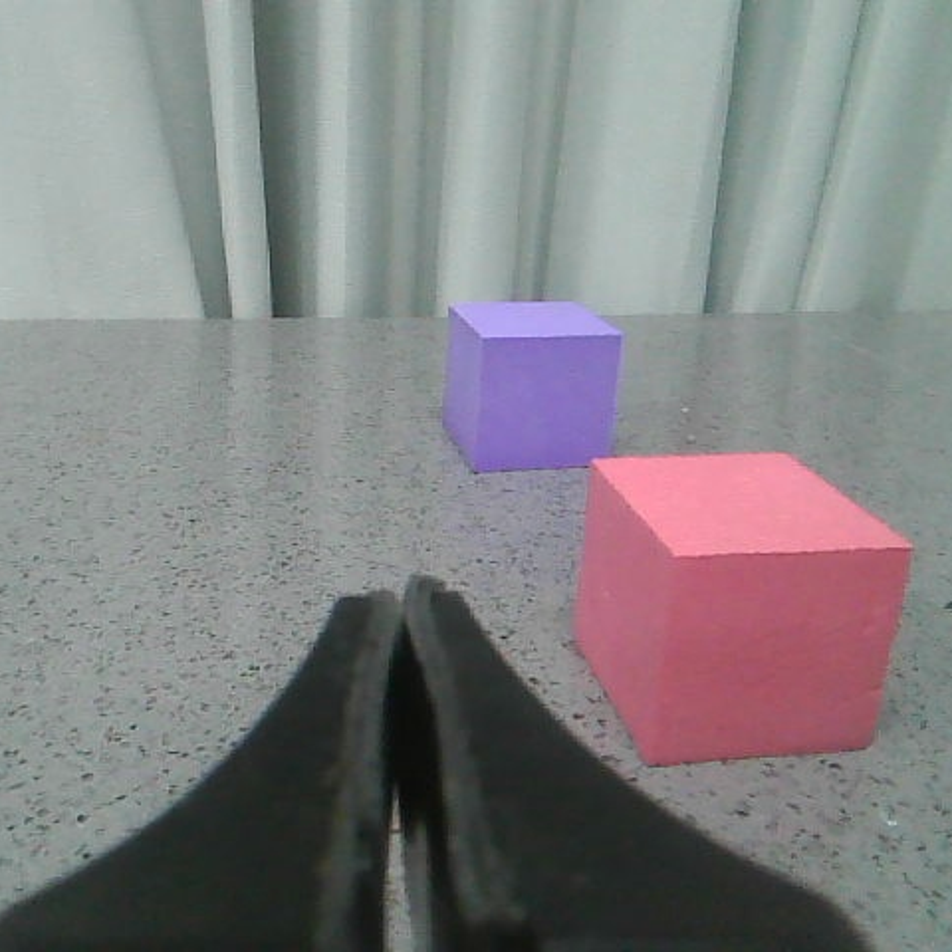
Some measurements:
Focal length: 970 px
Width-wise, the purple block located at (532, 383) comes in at three inches.
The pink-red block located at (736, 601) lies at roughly nine inches from the camera.
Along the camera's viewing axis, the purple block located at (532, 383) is sixteen inches out.
